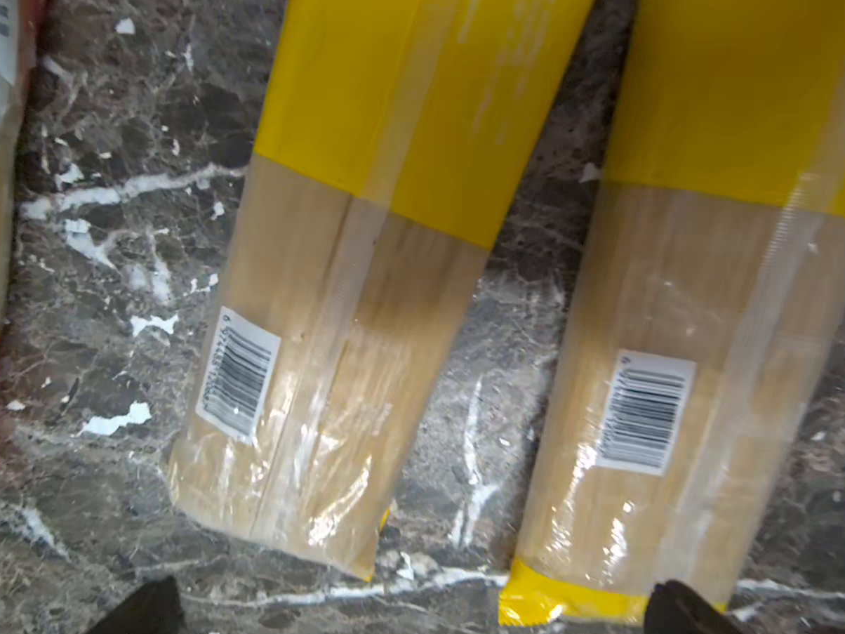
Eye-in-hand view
the white label located at 236,381 longest visible dimension - 0.038 meters
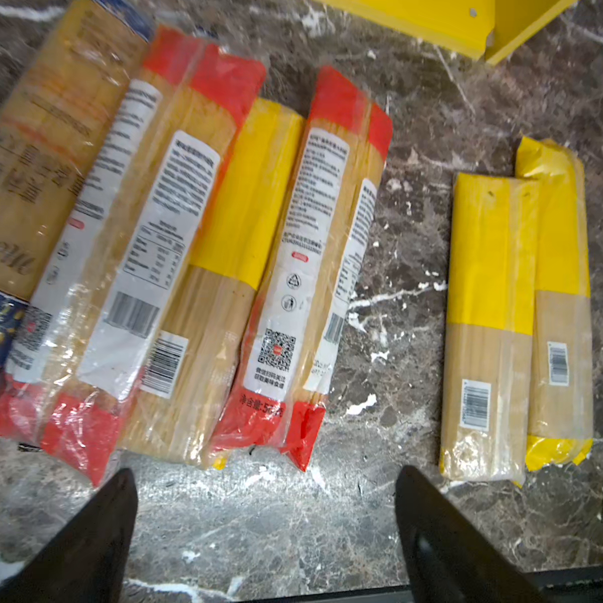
the red-ended package located at 60,398 longest visible dimension - 0.268 meters
